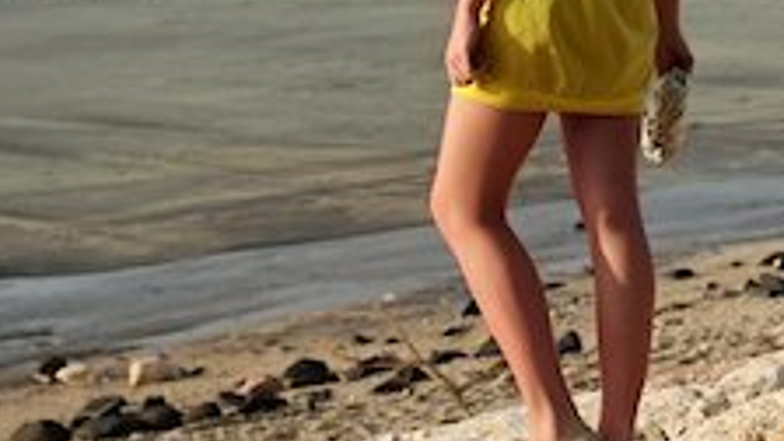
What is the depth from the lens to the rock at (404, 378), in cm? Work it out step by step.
Edges: (373, 392), (423, 370)
Real size across the view: about 19.7 cm
Size in pixels = sqrt((423 - 373)^2 + (392 - 370)^2) = 55 px
Focal length: about 2340 px
Distance from the camera = focal length * real size / size in pixels = 2340 * 19.7 / 55 = 838.1 cm
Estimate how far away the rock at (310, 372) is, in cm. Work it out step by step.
Edges: (284, 379), (337, 373)
Real size across the view: about 19.5 cm
Size in pixels = sqrt((337 - 284)^2 + (379 - 373)^2) = 53 px
Distance from the camera = focal length * real size / size in pixels = 2340 * 19.5 / 53 = 860.9 cm
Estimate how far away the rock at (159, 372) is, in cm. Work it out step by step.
Edges: (127, 379), (184, 369)
Real size across the view: about 21.3 cm
Size in pixels = sqrt((184 - 127)^2 + (379 - 369)^2) = 58 px
Distance from the camera = focal length * real size / size in pixels = 2340 * 21.3 / 58 = 859.3 cm
